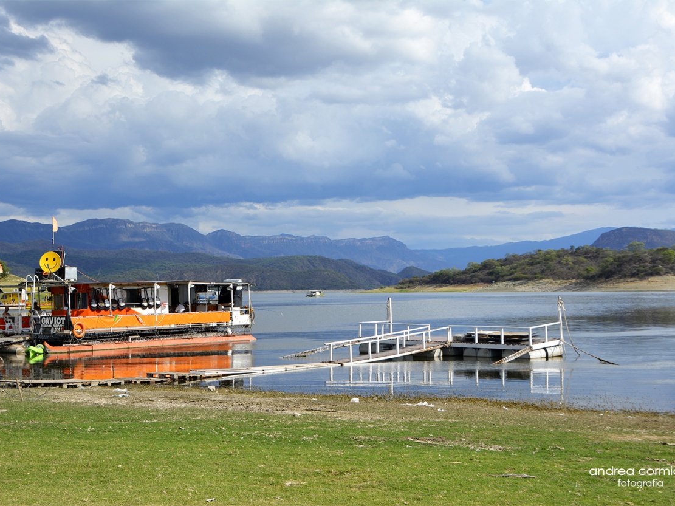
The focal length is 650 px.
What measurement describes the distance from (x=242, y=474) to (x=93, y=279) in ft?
105

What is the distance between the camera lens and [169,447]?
1110 centimetres

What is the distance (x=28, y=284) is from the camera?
41620 mm

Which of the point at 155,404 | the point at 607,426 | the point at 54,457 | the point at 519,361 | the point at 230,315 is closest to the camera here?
the point at 54,457

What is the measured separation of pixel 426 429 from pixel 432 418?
79.5 inches

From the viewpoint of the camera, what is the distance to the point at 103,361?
36141mm

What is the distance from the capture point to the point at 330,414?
52.3 ft

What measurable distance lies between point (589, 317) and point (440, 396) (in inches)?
2073

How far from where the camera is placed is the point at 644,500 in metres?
8.47

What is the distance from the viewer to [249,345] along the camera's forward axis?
46.5m

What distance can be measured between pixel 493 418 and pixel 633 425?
3.24 meters

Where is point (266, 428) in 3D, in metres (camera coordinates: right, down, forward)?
(-1.47, 3.63, 13.46)

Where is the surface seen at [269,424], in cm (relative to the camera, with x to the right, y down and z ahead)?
(-147, 371, 1409)

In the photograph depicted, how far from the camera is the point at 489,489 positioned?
8729mm

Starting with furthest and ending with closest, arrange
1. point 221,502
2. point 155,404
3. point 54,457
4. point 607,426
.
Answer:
point 155,404 > point 607,426 > point 54,457 > point 221,502

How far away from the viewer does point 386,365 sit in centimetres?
3277

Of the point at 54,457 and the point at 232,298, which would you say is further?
the point at 232,298

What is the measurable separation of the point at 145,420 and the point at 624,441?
9975 mm

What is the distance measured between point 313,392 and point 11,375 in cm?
1483

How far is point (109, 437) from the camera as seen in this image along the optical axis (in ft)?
39.7

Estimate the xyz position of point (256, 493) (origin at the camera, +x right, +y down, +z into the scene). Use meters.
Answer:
(-1.05, 3.12, 8.45)

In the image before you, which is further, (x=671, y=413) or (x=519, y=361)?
(x=519, y=361)

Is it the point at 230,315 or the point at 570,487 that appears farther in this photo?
the point at 230,315
